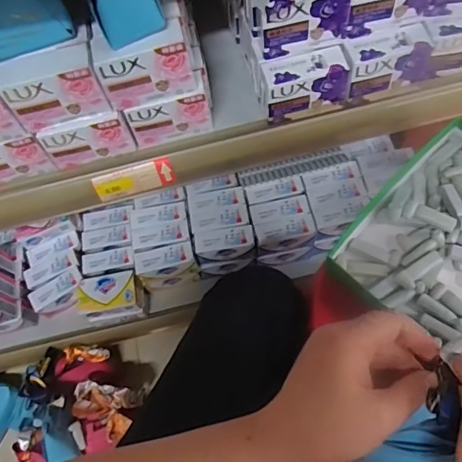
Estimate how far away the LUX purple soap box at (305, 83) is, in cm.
51.7
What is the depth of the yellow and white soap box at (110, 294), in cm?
80.3
